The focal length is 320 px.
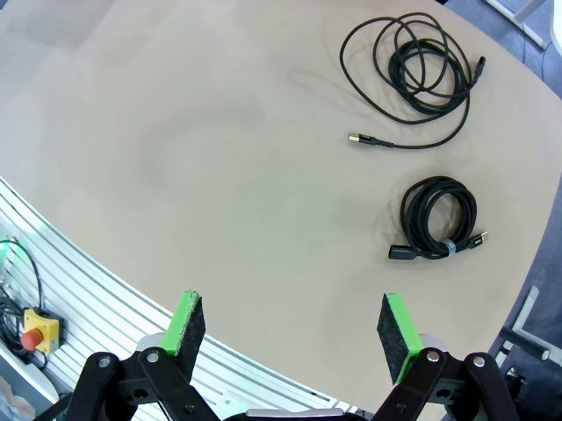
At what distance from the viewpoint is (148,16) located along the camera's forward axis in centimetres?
39.3

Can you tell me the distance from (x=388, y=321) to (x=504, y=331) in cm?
151.6

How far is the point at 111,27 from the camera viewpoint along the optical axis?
395mm

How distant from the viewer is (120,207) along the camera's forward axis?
0.390 metres

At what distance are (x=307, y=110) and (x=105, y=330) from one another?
0.546 meters

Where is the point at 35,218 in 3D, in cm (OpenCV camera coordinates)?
(-53.0, 0.2, 53.8)

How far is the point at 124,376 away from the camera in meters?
0.082

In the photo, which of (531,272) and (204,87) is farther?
(531,272)

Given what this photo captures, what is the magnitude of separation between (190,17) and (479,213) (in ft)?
1.641

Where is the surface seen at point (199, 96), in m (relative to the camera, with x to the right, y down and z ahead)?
(-0.108, -0.159, 0.389)

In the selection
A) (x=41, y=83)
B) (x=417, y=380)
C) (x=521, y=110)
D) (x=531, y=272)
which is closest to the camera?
(x=417, y=380)

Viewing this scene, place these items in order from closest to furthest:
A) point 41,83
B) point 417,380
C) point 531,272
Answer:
point 417,380, point 41,83, point 531,272

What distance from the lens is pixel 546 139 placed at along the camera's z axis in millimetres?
373

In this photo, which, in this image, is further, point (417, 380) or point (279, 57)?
point (279, 57)

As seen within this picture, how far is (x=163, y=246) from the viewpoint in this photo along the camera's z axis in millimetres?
388

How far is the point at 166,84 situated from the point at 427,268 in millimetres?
426

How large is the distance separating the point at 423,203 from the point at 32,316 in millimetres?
730

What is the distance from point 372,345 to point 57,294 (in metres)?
0.616

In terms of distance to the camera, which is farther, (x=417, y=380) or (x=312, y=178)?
(x=312, y=178)

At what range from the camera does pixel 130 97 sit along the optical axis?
392 mm

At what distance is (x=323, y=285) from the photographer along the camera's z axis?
0.382 metres

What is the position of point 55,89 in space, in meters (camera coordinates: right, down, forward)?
(-0.372, -0.212, 0.397)

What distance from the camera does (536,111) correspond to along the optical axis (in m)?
0.373
